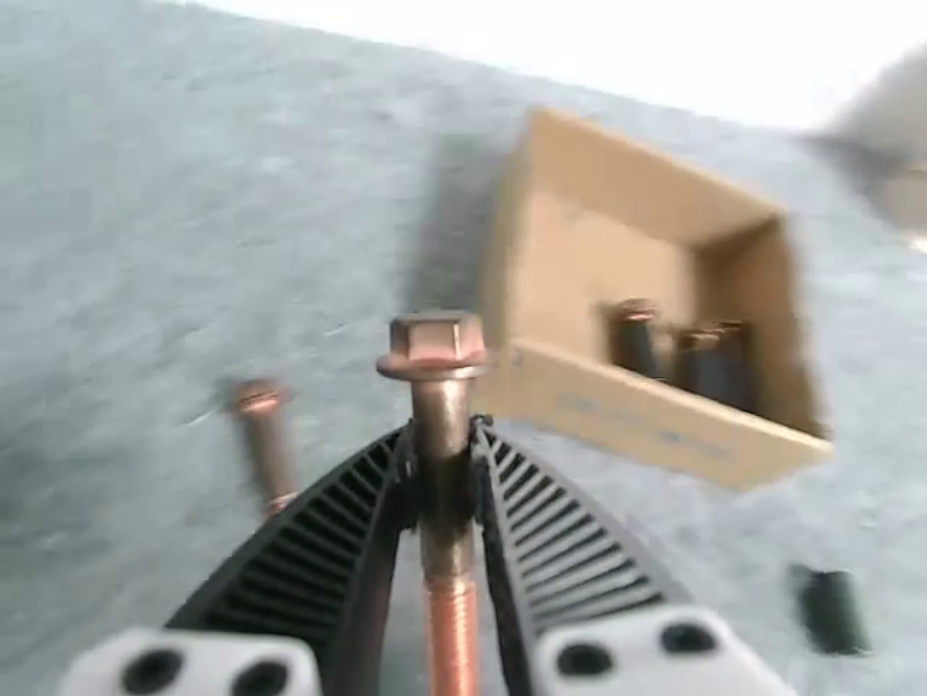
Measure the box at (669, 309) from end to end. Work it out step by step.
Actual size ≈ 15.9 cm
Opposite edges: (487, 252), (801, 350)
Size in the image = √((801 − 487)² + (350 − 252)²) = 329 px
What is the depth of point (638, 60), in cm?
44.5
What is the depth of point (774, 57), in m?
0.46
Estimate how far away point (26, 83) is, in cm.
30.1
